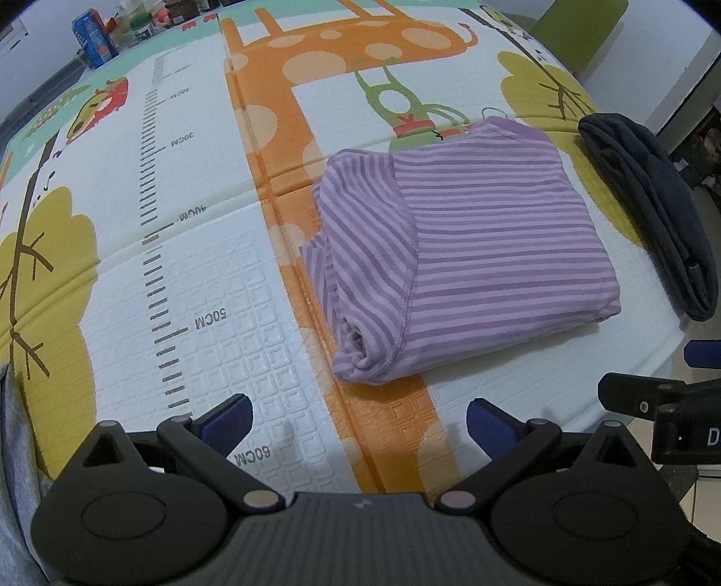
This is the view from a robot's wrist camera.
Looking at the spot at (616, 388) and the spot at (408, 76), what sits nearer the lens is the spot at (616, 388).
Comparing the spot at (318, 63) and the spot at (163, 287), the more distant object is the spot at (318, 63).
Looking at the spot at (474, 418) and the spot at (382, 228), the one further back is the spot at (382, 228).
Looking through the camera, the spot at (166, 400) is about 22.6 cm away.
The spot at (616, 388) and the spot at (166, 400) are 29.7 cm apart.
The segment joining the spot at (163, 287) and the spot at (474, 418) has a length of 25.7 cm.
